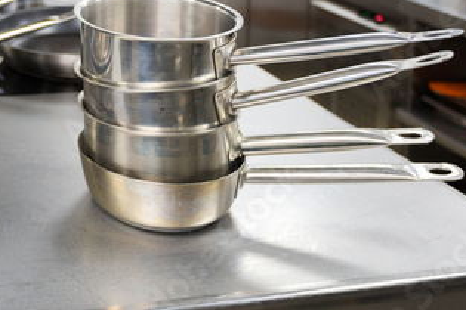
1. Which is farther away in this picture, the small metal pot at column 227, row 188 or point column 460, row 143?
point column 460, row 143
2. From where this photo was taken, how far away is the stainless steel saucepan at column 194, row 40?
approximately 3.8 feet
3. please estimate depth for point column 150, row 158
approximately 3.9 feet
